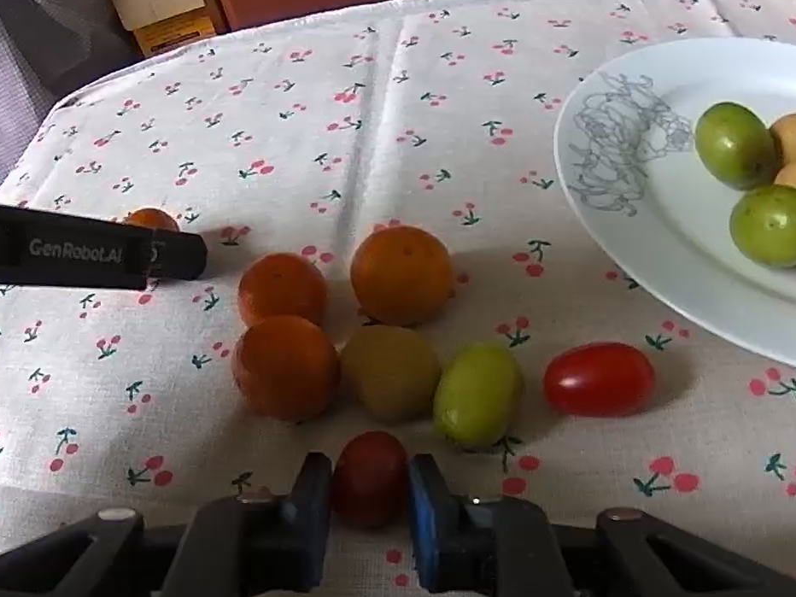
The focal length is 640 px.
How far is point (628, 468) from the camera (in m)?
0.157
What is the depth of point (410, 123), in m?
0.280
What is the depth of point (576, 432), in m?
0.168
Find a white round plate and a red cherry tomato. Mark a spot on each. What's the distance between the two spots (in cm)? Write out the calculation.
White round plate: at (637, 186), depth ≈ 21.3 cm
Red cherry tomato: at (594, 379), depth ≈ 16.1 cm
Gap in the image plane ≈ 7.5 cm
Depth gap = 21.3 − 16.1 = 5.2 cm
Straight-line distance = √(gap in the image plane² + depth gap²) = √(7.5² + 5.2²) = 9.1 cm
